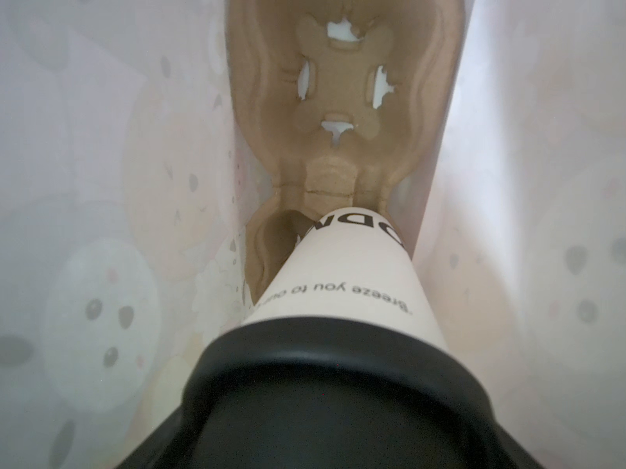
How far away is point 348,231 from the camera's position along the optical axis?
115 millimetres

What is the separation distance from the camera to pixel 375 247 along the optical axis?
0.338 feet

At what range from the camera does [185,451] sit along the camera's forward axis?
0.07m

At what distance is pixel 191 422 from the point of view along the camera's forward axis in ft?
0.23

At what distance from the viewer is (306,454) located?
4.6cm

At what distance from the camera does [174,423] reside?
7.3cm

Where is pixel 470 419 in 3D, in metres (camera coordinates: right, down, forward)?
(0.036, 0.039, 0.056)

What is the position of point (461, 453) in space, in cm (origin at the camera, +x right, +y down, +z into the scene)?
(3.4, 4.6, 5.5)

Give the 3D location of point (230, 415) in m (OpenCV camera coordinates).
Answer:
(-0.017, 0.036, 0.056)

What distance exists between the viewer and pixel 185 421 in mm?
70

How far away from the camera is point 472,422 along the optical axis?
0.06m

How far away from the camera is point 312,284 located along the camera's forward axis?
77 mm
